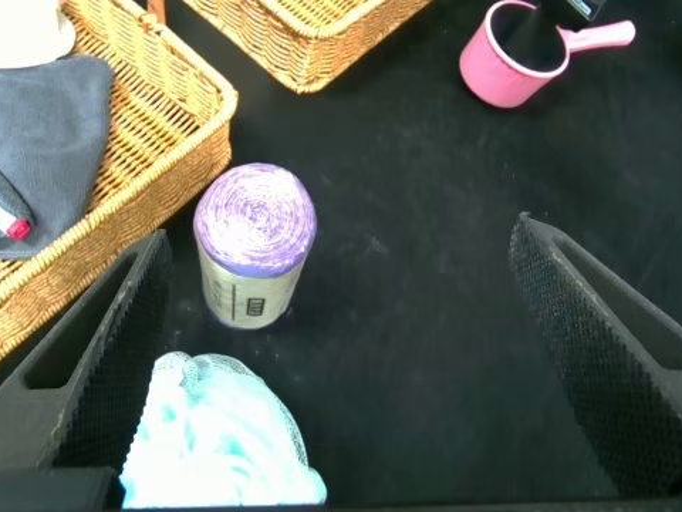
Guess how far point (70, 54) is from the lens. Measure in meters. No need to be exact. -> 0.35 meters
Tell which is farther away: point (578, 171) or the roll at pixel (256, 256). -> Point (578, 171)
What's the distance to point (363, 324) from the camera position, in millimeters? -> 341 millimeters
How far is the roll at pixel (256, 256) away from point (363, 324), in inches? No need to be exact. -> 5 inches
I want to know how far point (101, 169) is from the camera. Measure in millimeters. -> 328 millimeters
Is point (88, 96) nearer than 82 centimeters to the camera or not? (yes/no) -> Yes
